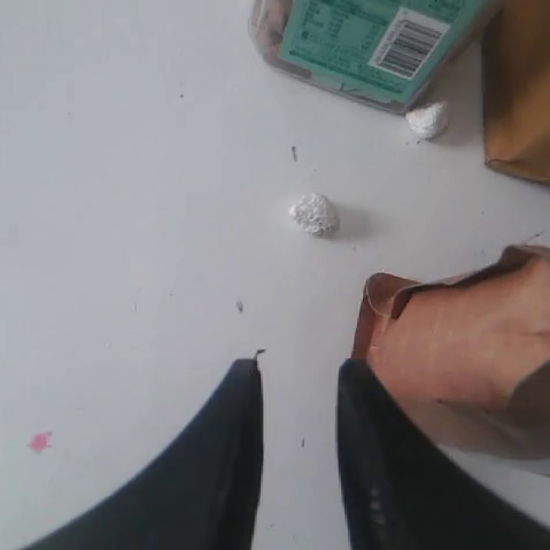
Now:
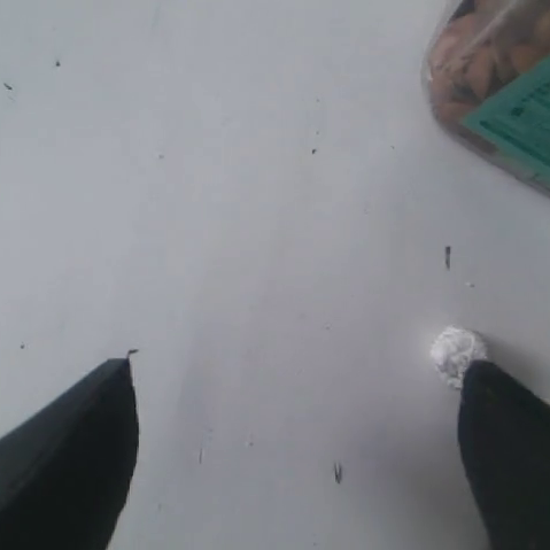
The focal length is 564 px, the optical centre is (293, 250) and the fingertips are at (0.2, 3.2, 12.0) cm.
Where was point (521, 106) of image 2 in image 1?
[305, 29]
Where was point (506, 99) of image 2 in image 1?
[294, 27]
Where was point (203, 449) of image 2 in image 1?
[136, 303]
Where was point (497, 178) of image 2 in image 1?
[319, 96]
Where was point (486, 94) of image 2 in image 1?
[283, 29]
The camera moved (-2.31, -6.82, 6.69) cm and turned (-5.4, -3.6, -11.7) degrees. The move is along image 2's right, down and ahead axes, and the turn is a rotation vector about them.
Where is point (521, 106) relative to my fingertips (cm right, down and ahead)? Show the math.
In image 1: (305, 29)
Lens distortion: small
With the camera's turn undone = (305, 29) rotated by (5.4, 3.6, 11.7) degrees = (394, -25)
Parallax in y = -25 - 106 = -131 px
Pixels from centre = -25 - 250 = -275 px
Depth = (focal length * move down - pixels from centre * move ahead) / parallax = (564 * (-6.82) - (-275) * 6.69) / (-131) = (-3846.48 - (-1839.75)) / (-131) = -2006.73 / (-131) = 15.3 cm
Right of the camera = (x - centre x) * depth / focal length = (521 - 293) * 15.3 / 564 = 6.2 cm
Down from the camera = (y - centre y) * depth / focal length = (106 - 250) * 15.3 / 564 = -3.9 cm
From the fingertips = (right, down, depth) - fingertips = (6.2, -3.9, 15.3) - (0.2, 3.2, 12.0) = (6.0, -7.1, 3.3) cm
If I closed now, would that point be between the fingertips? no
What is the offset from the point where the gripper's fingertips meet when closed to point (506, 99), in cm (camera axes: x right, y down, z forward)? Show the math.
In image 1: (294, 27)
Lens distortion: small
With the camera's turn undone = (294, 27) rotated by (5.4, 3.6, 11.7) degrees = (383, -29)
Parallax in y = -29 - 99 = -128 px
Pixels from centre = -29 - 250 = -279 px
Depth = (focal length * move down - pixels from centre * move ahead) / parallax = (564 * (-6.82) - (-279) * 6.69) / (-128) = (-3846.48 - (-1866.51)) / (-128) = -1979.97 / (-128) = 15.5 cm
Right of the camera = (x - centre x) * depth / focal length = (506 - 293) * 15.5 / 564 = 5.9 cm
Down from the camera = (y - centre y) * depth / focal length = (99 - 250) * 15.5 / 564 = -4.1 cm
From the fingertips = (right, down, depth) - fingertips = (5.9, -4.1, 15.5) - (0.2, 3.2, 12.0) = (5.7, -7.3, 3.5) cm
If I closed now, would that point be between the fingertips? no
